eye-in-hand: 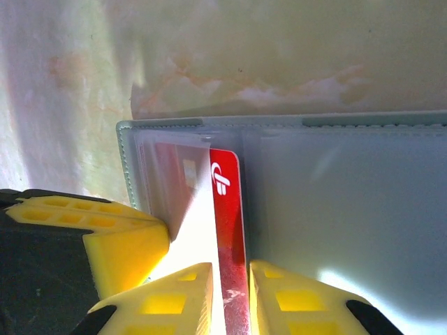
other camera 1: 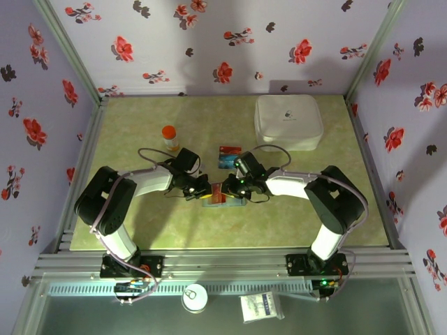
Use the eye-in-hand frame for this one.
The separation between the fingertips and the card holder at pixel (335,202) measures 1.7 inches.
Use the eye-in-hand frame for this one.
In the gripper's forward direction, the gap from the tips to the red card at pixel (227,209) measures 0.7 inches.
